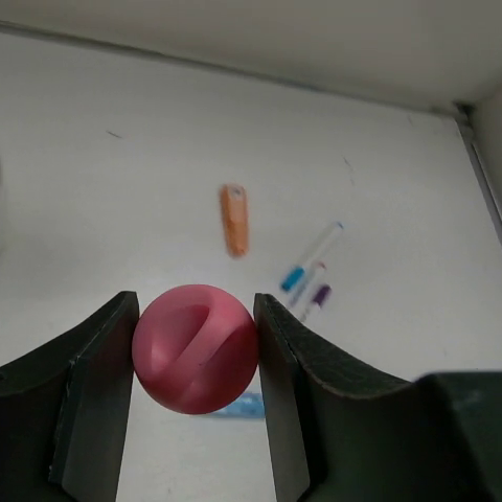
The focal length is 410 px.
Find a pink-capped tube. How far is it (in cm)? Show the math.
Location: (195, 366)
Edge pixels: (195, 284), (195, 414)
Size in pixels = 414 - 284 = 130 px
Real size ≈ 4.0 cm
Depth = focal length * real size / size in pixels = 410 * 4.0 / 130 = 12.6 cm
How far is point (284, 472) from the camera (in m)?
0.092
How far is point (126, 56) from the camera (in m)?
0.505
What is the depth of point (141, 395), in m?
0.373
